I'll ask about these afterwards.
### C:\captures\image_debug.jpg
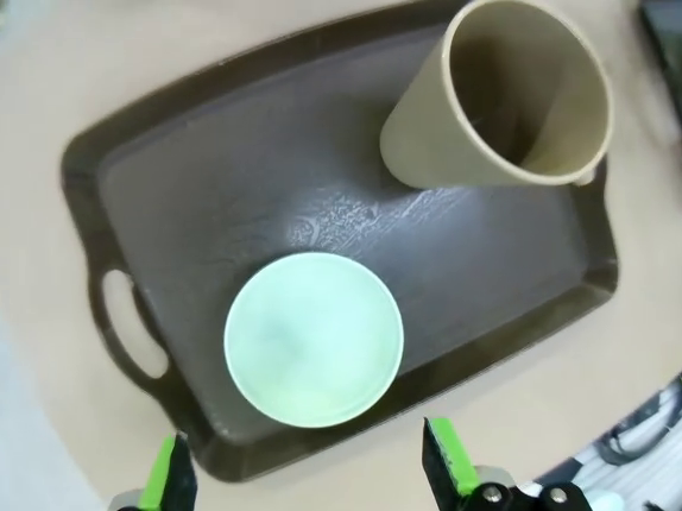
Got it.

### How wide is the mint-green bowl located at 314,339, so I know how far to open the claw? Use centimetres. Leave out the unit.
11.5

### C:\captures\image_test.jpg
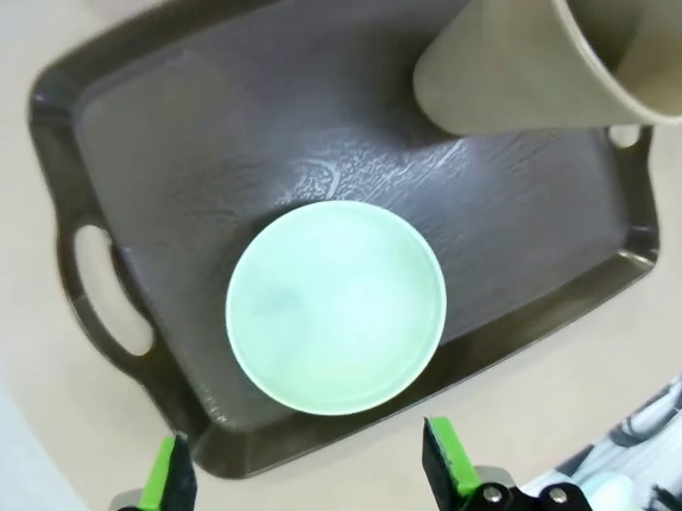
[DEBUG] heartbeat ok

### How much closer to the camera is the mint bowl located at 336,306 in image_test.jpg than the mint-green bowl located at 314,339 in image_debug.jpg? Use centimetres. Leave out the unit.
5.2

